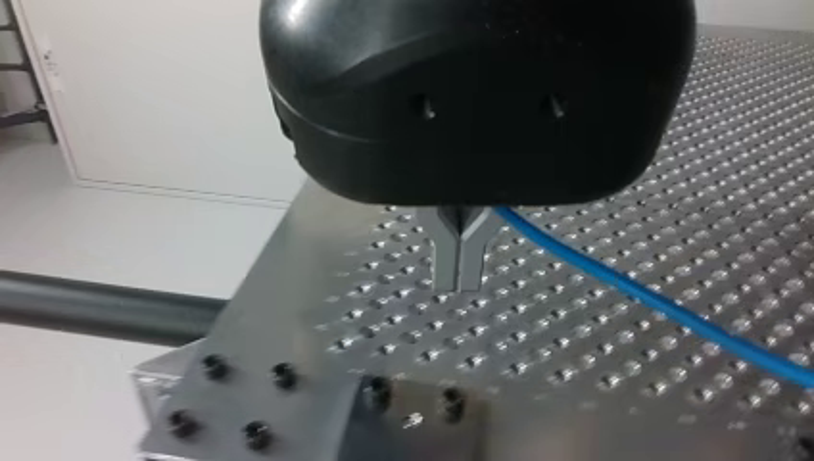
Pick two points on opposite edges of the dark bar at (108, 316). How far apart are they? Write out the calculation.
True size ≈ 2.8 cm
Endpoints: (106, 337), (113, 287)
Size in pixels = sqrt((113 - 106)^2 + (337 - 287)^2) = 50 px
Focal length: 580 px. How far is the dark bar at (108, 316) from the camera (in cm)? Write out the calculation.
Depth = focal length * true size / size in pixels = 580 * 2.8 / 50 = 32.5 cm
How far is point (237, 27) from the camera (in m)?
1.312
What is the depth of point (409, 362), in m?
0.260
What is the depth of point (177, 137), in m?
1.499
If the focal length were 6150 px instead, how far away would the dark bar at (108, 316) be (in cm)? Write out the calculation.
Depth = focal length * true size / size in pixels = 6150 * 2.8 / 50 = 344.4 cm
